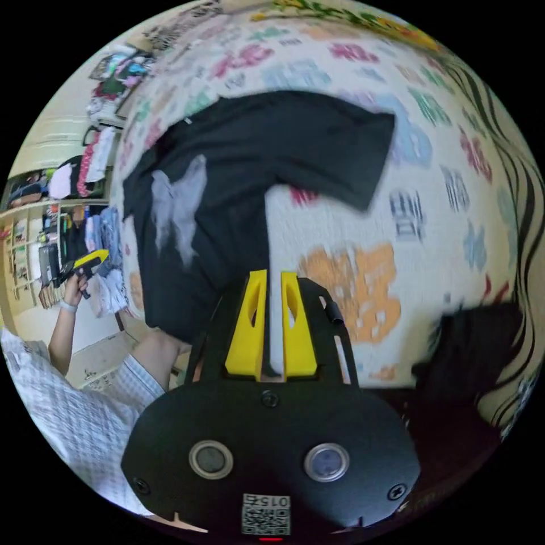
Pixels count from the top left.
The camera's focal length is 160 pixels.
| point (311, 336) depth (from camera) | 7.2 cm. |
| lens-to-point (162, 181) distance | 29.4 cm. |
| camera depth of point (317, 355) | 6.3 cm. |
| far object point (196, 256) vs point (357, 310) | Point (196, 256). |
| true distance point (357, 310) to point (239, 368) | 20.8 cm. |
